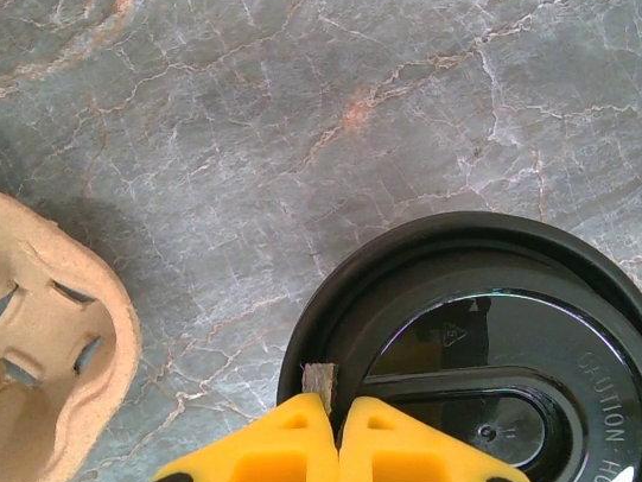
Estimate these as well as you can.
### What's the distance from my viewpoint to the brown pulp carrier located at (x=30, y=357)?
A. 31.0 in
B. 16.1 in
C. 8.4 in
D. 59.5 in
C

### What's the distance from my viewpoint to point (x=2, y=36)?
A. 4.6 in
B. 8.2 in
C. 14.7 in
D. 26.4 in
B

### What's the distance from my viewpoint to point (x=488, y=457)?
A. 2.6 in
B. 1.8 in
A

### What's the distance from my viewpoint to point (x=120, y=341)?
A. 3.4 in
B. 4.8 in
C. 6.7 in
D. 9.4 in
C

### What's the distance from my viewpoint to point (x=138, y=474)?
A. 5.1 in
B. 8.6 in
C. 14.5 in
B

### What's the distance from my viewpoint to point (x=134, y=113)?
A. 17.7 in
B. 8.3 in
B

